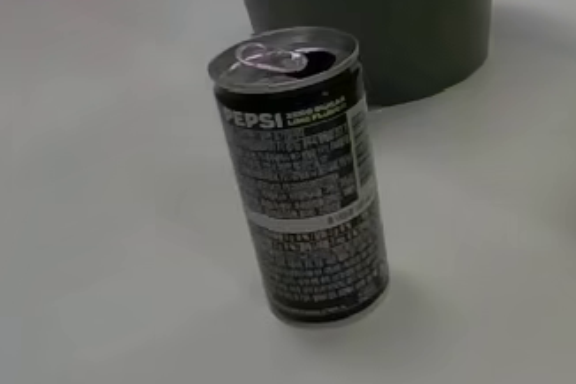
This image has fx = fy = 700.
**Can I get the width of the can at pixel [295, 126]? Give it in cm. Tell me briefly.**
Something like 4.8cm.

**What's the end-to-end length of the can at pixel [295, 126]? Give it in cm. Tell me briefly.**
Roughly 11.1cm at its longest.

